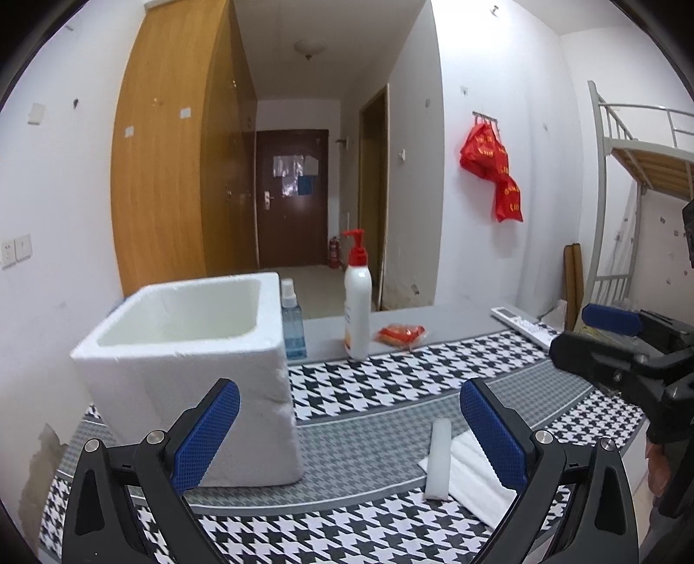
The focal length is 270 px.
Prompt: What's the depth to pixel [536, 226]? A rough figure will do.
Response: 152 cm

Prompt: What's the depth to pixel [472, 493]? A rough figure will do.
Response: 19 cm

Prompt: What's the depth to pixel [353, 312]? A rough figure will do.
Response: 39 cm

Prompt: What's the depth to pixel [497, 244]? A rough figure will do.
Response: 148 cm

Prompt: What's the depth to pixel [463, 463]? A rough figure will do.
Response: 22 cm

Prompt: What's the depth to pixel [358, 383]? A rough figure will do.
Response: 37 cm

